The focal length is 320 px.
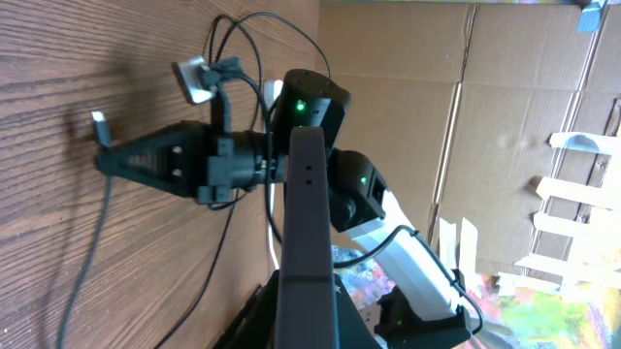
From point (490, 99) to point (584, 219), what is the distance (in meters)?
0.457

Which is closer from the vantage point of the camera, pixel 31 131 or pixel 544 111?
pixel 31 131

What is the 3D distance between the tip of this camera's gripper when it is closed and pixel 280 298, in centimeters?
2.7

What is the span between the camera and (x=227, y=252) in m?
0.591

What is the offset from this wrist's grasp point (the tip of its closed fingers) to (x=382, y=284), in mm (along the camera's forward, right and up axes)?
(1056, 261, -367)

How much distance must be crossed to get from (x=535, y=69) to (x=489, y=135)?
208 mm

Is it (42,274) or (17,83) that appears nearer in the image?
(17,83)

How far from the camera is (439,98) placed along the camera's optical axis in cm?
94.5

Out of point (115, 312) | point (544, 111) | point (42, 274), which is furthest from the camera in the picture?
point (544, 111)

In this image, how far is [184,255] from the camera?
18.03 inches

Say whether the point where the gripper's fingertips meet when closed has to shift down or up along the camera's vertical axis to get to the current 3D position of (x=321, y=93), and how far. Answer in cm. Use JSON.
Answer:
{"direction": "up", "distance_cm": 11.0}

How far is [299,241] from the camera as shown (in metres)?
0.082

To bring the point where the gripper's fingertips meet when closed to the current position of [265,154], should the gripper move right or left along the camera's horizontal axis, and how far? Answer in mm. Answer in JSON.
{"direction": "left", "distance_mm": 46}

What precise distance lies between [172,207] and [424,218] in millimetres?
843

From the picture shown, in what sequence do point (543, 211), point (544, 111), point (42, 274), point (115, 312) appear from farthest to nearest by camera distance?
point (543, 211) > point (544, 111) > point (115, 312) > point (42, 274)

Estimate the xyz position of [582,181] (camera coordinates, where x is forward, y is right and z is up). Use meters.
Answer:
(0.902, 0.783, -0.019)

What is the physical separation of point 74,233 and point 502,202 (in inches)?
41.58

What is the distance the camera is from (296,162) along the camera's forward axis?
0.361ft

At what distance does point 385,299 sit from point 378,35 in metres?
0.777

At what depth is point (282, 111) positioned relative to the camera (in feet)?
1.021

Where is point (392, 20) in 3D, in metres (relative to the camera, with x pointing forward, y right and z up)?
(0.931, 0.240, 0.459)

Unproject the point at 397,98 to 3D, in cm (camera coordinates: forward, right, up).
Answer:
(97.6, 26.5, 23.8)

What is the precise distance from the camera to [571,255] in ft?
3.144

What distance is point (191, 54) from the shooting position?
412 mm

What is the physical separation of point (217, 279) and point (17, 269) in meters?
0.348

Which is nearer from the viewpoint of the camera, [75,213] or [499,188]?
[75,213]

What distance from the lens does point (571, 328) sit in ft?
3.327
